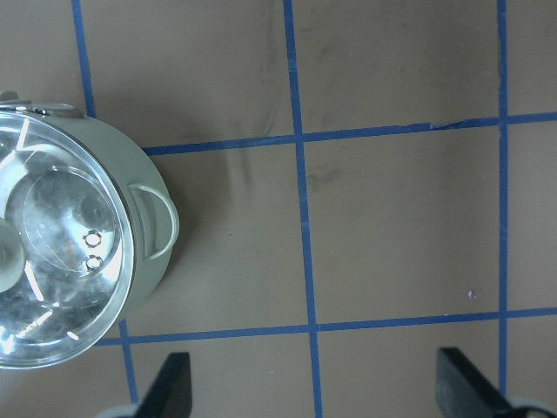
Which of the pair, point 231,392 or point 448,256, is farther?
point 231,392

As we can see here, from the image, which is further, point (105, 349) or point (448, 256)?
point (105, 349)

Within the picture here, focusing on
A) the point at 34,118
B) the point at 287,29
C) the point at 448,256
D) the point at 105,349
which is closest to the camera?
the point at 34,118

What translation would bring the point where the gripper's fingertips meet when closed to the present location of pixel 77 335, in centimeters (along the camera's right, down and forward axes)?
(-21.4, 6.7, 23.5)

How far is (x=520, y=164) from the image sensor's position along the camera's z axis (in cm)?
47.0

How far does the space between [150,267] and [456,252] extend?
35.4cm

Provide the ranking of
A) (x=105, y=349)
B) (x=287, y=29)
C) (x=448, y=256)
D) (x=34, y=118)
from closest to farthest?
(x=34, y=118) < (x=287, y=29) < (x=448, y=256) < (x=105, y=349)

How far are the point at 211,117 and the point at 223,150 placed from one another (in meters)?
0.041

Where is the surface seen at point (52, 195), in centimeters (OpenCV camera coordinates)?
(-25.5, -1.2, 44.2)

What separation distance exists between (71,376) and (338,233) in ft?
1.321

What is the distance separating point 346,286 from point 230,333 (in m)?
0.161

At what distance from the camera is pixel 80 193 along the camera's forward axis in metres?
0.439

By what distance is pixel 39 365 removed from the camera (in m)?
0.391

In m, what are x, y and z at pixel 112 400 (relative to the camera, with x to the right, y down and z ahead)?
(-0.230, 0.260, 0.538)

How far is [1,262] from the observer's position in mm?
322

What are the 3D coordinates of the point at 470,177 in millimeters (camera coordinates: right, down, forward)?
(220, -34, 474)

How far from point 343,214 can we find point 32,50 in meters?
0.413

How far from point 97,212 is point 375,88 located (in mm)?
343

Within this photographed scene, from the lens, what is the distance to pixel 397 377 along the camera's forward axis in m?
0.519

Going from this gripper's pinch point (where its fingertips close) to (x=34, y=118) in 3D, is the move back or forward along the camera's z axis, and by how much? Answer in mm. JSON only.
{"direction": "forward", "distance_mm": 191}

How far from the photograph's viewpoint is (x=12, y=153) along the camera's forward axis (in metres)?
0.408

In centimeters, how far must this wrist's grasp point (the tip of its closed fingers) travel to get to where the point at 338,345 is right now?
37.9

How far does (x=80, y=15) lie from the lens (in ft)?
1.502

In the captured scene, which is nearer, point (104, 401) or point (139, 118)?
point (139, 118)

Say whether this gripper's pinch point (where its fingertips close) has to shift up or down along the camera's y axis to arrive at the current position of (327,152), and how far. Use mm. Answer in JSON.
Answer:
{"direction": "up", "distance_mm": 123}

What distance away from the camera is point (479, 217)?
1.581 ft

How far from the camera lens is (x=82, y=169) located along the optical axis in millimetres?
424
